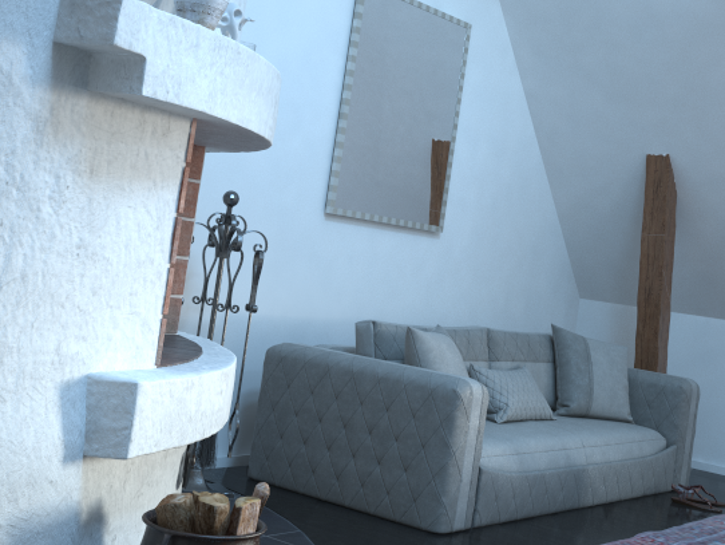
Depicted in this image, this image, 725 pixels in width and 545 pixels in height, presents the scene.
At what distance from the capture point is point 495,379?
5.76 m

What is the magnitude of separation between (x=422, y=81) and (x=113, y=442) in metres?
3.61

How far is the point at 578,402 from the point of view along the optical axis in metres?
6.26

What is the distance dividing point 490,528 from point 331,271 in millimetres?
1633

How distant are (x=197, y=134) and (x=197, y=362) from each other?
77 centimetres

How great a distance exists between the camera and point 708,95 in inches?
251

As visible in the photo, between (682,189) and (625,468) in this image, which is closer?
(625,468)

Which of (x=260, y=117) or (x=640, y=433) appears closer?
(x=260, y=117)

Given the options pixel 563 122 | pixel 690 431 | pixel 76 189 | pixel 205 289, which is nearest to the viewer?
pixel 76 189

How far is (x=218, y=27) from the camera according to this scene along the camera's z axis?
3.38 meters

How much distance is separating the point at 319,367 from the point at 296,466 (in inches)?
17.0

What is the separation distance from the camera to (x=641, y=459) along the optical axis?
606 centimetres

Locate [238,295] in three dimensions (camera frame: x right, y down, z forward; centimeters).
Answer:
(-56, 10, 553)

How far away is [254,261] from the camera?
5070 mm

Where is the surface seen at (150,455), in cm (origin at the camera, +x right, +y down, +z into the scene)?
(-60, 52, 352)

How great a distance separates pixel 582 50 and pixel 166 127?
3918 millimetres

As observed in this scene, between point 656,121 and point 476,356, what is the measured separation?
1888mm

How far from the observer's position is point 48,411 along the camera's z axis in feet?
10.0

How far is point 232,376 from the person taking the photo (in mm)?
3838

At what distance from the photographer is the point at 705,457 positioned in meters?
7.33

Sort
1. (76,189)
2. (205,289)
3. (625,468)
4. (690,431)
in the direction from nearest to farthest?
(76,189) < (205,289) < (625,468) < (690,431)

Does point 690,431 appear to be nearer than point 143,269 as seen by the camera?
No

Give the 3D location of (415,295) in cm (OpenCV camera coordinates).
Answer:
(29, 12, 655)
